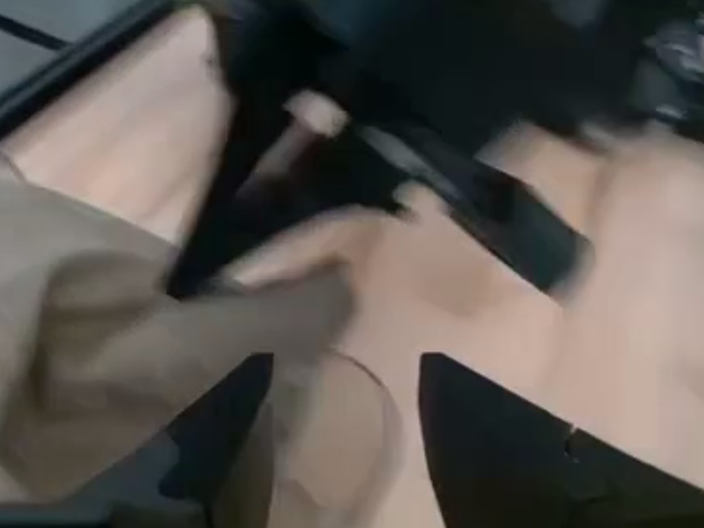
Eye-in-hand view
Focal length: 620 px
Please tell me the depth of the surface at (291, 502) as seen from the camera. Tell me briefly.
30.2 cm from the camera.
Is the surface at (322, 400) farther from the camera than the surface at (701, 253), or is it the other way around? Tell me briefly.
It would be the surface at (701, 253).
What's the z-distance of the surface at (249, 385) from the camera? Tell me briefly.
The camera is 9.0 cm from the surface at (249, 385).
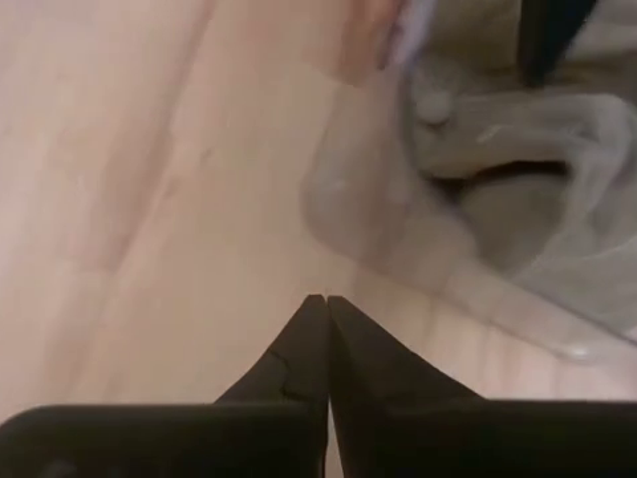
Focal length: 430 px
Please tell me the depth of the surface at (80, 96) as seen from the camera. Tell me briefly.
18.9 cm from the camera.
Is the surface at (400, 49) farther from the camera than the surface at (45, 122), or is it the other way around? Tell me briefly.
It would be the surface at (400, 49).
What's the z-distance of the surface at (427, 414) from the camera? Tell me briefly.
The camera is 5.1 cm from the surface at (427, 414).
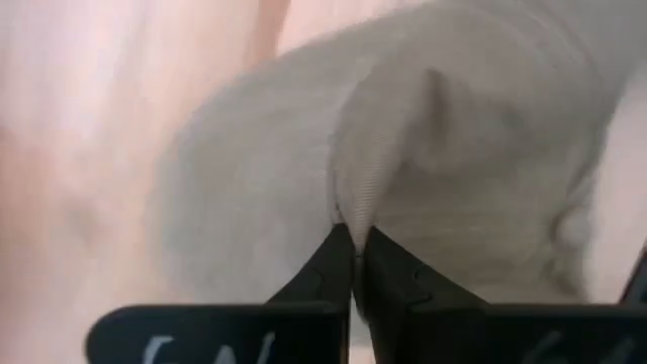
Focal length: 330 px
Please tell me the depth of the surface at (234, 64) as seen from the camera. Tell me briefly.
16.5 cm from the camera.
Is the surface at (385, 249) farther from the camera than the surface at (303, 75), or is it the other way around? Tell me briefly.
It would be the surface at (303, 75).
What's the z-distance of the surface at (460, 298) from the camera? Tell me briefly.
The camera is 6.0 cm from the surface at (460, 298).
